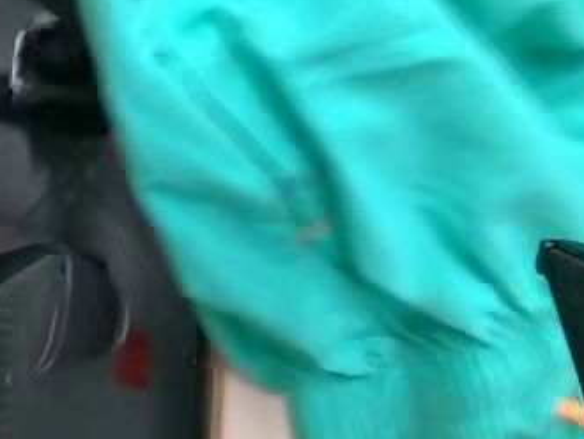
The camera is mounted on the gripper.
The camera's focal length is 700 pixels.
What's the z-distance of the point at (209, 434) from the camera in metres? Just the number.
0.186
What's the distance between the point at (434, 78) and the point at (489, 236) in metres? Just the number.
0.040
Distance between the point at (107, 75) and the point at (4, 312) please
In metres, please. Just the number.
0.082
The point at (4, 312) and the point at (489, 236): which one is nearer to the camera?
point at (4, 312)
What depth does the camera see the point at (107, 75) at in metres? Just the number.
0.150
